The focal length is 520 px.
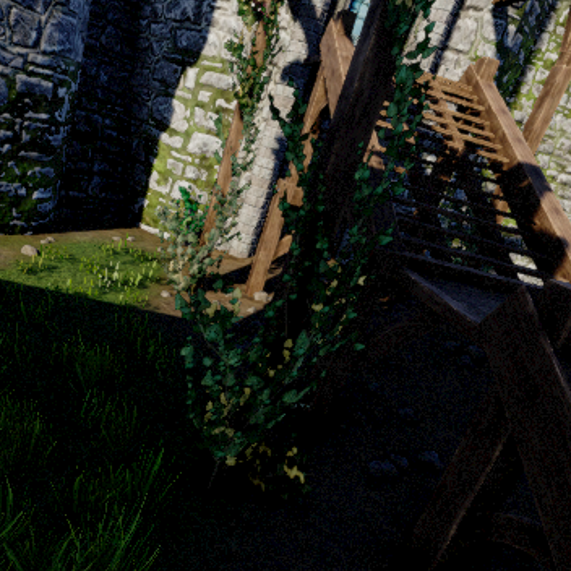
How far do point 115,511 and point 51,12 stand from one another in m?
9.57

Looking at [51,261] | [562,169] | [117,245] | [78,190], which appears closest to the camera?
[51,261]

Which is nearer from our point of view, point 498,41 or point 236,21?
point 236,21

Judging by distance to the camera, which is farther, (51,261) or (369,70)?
(51,261)

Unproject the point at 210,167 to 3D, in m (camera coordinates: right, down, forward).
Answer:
(-2.08, -3.04, 13.58)

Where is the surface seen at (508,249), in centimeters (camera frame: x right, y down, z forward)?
(294, -47, 771)

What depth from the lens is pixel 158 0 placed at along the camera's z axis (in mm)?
13426

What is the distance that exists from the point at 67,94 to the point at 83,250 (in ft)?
11.1

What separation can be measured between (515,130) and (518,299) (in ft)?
22.5

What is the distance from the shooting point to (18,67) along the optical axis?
9394mm

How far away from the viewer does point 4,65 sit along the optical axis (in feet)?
30.0

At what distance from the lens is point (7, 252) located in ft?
31.2

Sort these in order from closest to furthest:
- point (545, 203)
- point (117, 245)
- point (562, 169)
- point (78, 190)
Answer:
point (545, 203)
point (117, 245)
point (78, 190)
point (562, 169)

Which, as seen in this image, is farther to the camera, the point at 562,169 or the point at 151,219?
the point at 562,169

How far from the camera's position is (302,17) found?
12.5 meters

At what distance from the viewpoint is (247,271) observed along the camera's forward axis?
13.0 m

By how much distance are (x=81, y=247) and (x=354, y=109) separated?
28.6 ft

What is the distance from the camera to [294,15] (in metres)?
12.9

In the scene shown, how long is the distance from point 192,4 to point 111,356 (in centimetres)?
1007

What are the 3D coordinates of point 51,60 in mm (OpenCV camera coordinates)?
(-4690, -4429, 9907)

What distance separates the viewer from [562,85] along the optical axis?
11.1 meters

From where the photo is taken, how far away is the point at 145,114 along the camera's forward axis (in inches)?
551

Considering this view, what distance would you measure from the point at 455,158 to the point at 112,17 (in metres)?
9.75
